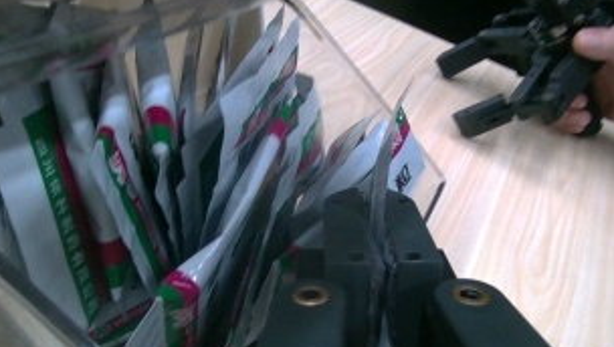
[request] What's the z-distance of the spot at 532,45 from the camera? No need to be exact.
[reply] The camera is 347 mm from the spot at 532,45.
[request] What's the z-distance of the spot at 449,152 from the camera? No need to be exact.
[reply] The camera is 323 mm from the spot at 449,152.
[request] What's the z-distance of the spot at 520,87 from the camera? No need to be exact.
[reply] The camera is 317 mm from the spot at 520,87.
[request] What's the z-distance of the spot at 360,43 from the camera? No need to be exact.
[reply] The camera is 433 mm from the spot at 360,43.
